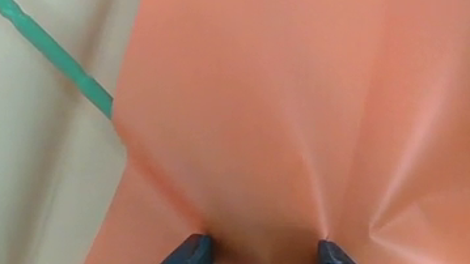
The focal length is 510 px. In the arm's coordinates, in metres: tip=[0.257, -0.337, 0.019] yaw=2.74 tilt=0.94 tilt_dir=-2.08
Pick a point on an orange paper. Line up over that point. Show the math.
Orange paper: at (415, 68)
Where the gripper would land: (262, 248)
Gap right in the image ~ 0.046 m
Gap up in the image ~ 0.053 m
Image right, in the arm's axes = (cos(yaw), sin(yaw)) = (cos(2.74), sin(2.74)) = (-0.920, 0.391)
Image up, in the arm's axes = (-sin(yaw), cos(yaw)) = (-0.391, -0.920)
Move = gap right * image right + gap up * image up = 0.046 * (-0.920, 0.391) + 0.053 * (-0.391, -0.920) = (-0.063, -0.031) m
Goal = tip + move = (0.257, -0.337) + (-0.063, -0.031) = (0.194, -0.368) m
Distance to move = sqrt((-0.063)**2 + (-0.031)**2) = 0.070 m
Lined up already (within 0.02 m)? 0.070 >= 0.02, so no
